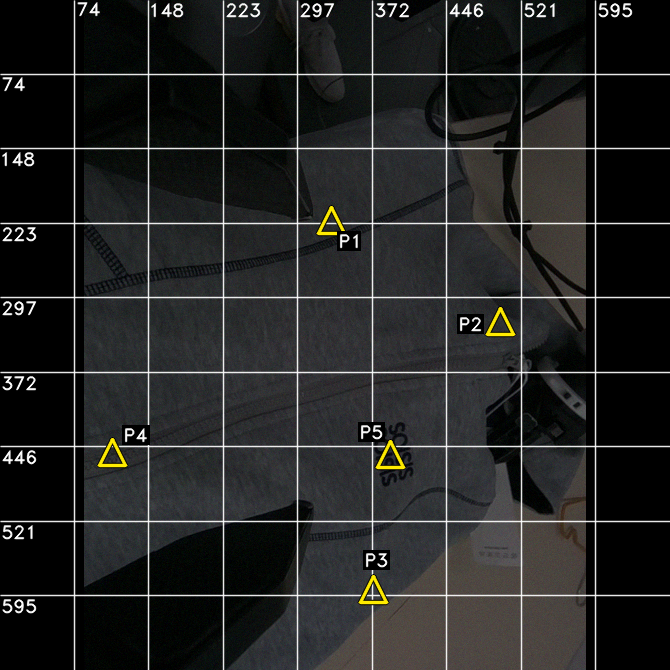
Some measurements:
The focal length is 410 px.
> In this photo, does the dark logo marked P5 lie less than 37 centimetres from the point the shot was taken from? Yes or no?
Yes
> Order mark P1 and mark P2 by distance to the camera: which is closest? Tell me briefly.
Going with mark P1.
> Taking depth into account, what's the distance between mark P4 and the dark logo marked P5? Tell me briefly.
Somewhere around 17.7 centimetres.
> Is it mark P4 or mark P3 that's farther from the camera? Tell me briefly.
Mark P3 sits farther back.
